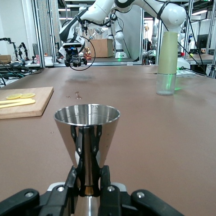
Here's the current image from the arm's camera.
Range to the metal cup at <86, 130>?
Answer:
11.4 cm
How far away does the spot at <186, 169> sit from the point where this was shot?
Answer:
27.6 cm
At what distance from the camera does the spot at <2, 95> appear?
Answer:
65.7 cm
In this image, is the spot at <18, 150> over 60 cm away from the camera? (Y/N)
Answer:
N
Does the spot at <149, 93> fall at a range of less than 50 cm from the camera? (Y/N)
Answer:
N
